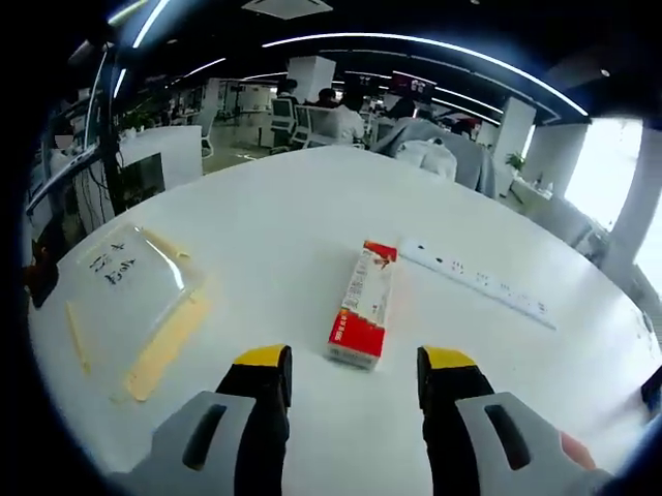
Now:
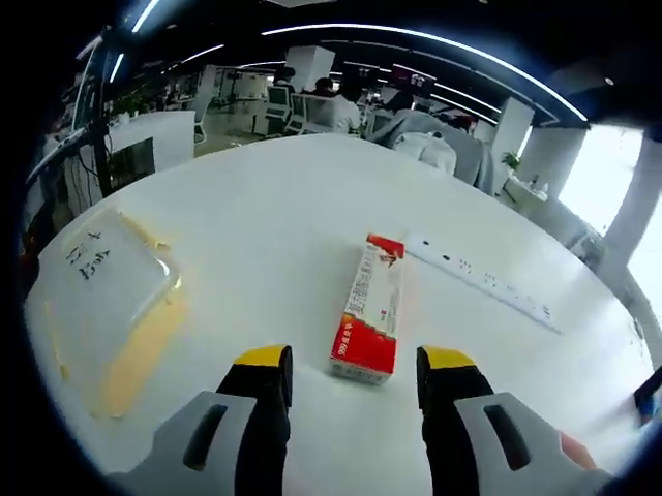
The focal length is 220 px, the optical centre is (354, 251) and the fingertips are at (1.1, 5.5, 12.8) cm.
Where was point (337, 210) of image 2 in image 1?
[339, 220]
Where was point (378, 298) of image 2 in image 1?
[370, 295]
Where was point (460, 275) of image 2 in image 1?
[452, 275]
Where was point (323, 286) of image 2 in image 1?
[324, 288]
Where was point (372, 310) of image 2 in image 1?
[365, 305]
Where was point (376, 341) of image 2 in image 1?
[368, 330]
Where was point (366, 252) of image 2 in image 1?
[362, 257]
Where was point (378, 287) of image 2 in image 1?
[371, 286]
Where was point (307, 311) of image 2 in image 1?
[311, 308]
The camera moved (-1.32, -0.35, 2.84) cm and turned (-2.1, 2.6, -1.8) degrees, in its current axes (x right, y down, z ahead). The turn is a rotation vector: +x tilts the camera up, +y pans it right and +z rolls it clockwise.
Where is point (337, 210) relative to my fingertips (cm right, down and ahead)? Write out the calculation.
Match in image 1: (339, 220)
Lens distortion: small
Corrected for the turn = (339, 220) rotated by (2.1, -2.6, 1.8) degrees = (330, 211)
Disparity in x = 330 - 337 = -7 px, too small to triangulate
Depth ≈ 29.2 cm
Right of the camera ≈ -2.3 cm
Down from the camera ≈ -5.6 cm
From the fingertips = (right, down, depth) - fingertips = (-2.3, -5.6, 29.2) - (1.1, 5.5, 12.8) = (-3.4, -11.1, 16.4) cm
If I closed now, would that point be between the fingertips? no
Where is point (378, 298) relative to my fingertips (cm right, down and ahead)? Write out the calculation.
Match in image 1: (370, 295)
Lens distortion: small
Corrected for the turn = (370, 295) rotated by (2.1, -2.6, 1.8) degrees = (359, 287)
Disparity in x = 359 - 378 = -19 px
Pixels from centre = 359 - 354 = 5 px
Depth = (focal length · move right - pixels from centre · move ahead) / disparity = (220 · (-1.32) - 5 · 2.84) / (-19) = (-290.4 - 14.2) / (-19) = -304.6 / (-19) = 16.0 cm
Right of the camera = (x - centre x) · depth / focal length = (378 - 354) · 16.0 / 220 = 1.7 cm
Down from the camera = (y - centre y) · depth / focal length = (298 - 251) · 16.0 / 220 = 3.4 cm
From the fingertips = (right, down, depth) - fingertips = (1.7, 3.4, 16.0) - (1.1, 5.5, 12.8) = (0.6, -2.1, 3.2) cm
If I closed now, would that point be between the fingertips? no
